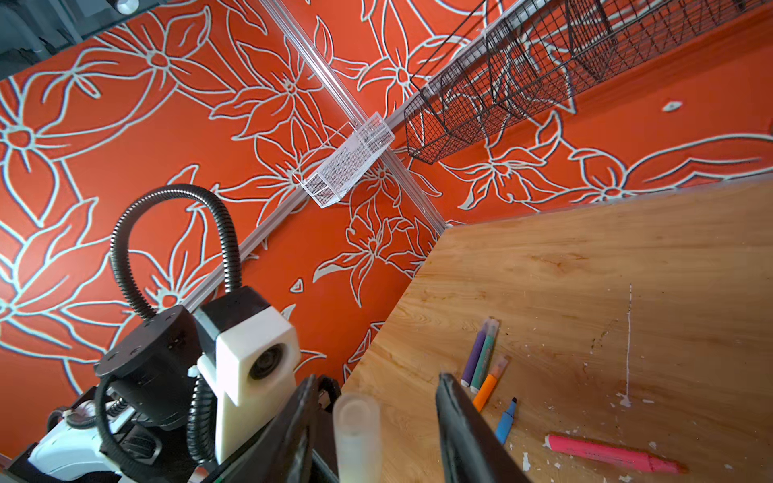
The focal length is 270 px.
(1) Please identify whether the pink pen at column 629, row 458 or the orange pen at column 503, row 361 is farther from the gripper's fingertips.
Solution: orange pen
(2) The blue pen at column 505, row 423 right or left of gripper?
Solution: right
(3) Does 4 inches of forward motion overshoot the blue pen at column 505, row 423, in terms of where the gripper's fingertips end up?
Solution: No
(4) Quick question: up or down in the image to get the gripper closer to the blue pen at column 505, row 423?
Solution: down
